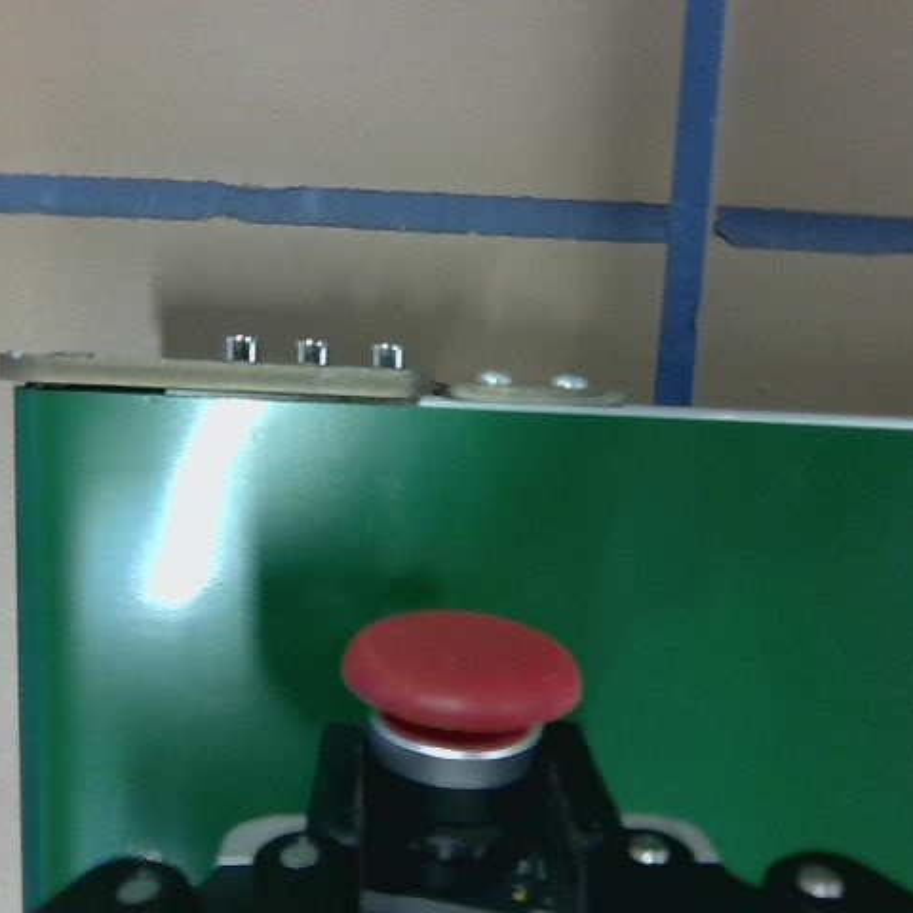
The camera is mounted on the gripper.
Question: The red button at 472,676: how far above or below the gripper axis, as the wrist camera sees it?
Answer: up by 2.3 cm

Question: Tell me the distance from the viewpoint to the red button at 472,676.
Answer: approx. 14.6 cm

